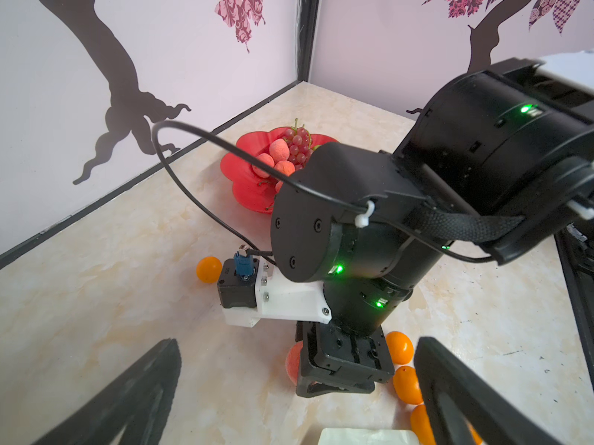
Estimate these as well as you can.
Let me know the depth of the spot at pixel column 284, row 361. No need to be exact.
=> 29 cm or so.
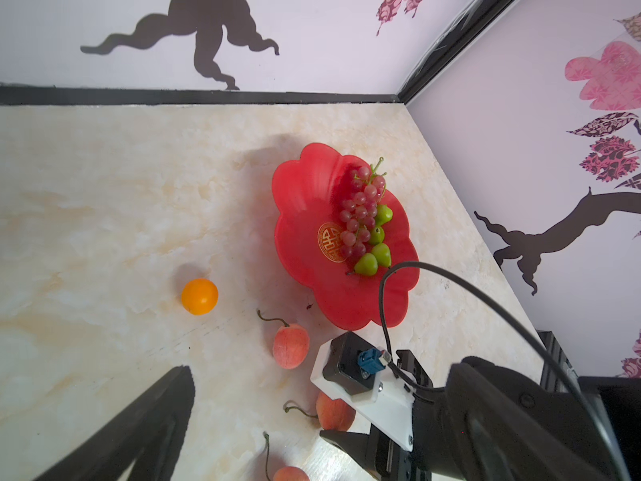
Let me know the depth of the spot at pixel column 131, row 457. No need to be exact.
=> 7 cm or so.
